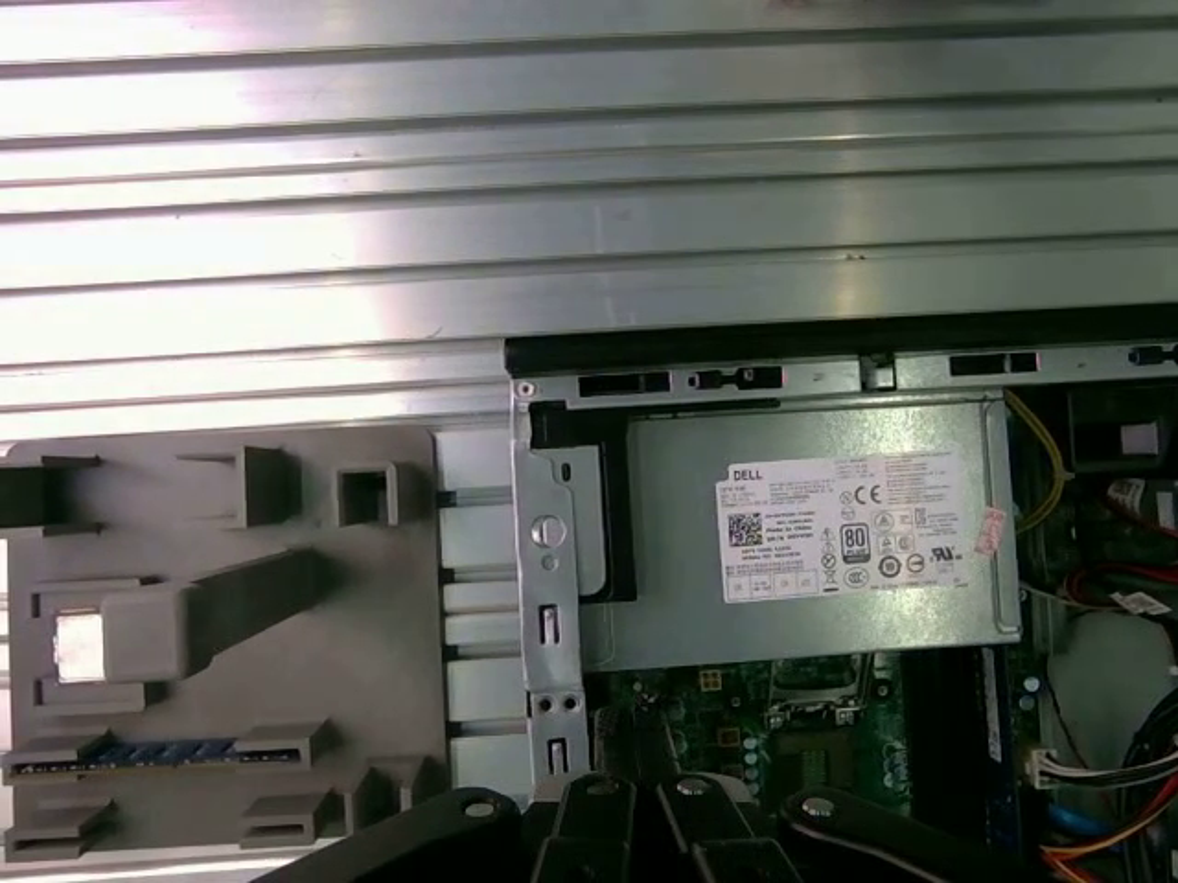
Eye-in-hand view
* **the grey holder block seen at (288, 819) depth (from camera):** 14 inches
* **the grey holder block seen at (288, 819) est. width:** 1 inch
